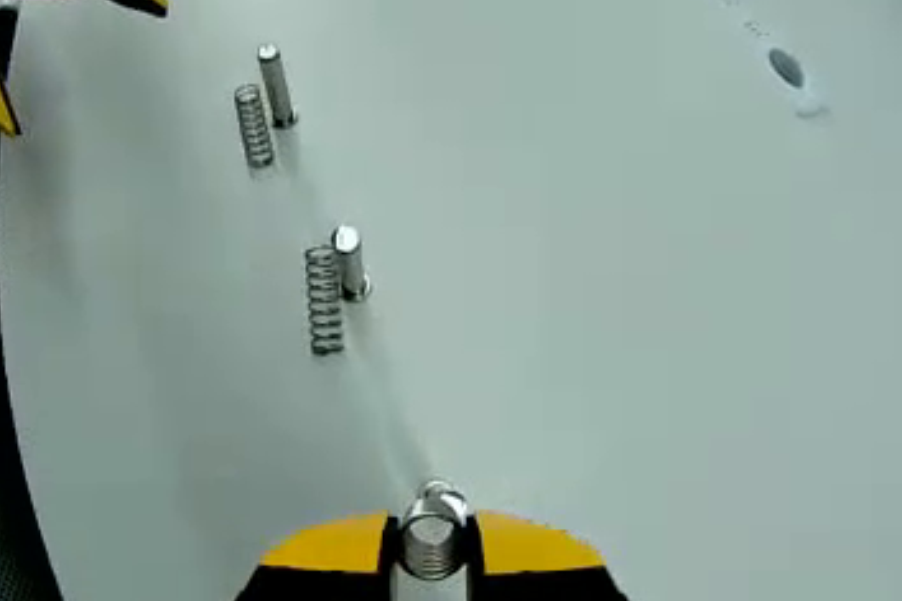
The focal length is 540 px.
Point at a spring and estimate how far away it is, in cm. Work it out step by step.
Location: (324, 294)
Endpoints: (320, 247), (328, 351)
Apparent size = √((328 - 320)² + (351 - 247)²) = 104 px
Real size ≈ 5.2 cm
Distance from the camera = focal length · real size / apparent size = 540 · 5.2 / 104 = 27.0 cm
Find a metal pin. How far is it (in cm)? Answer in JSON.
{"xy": [273, 72], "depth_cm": 24.9}
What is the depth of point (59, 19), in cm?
32.0
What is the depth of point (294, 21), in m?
0.322
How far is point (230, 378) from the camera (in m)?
0.236
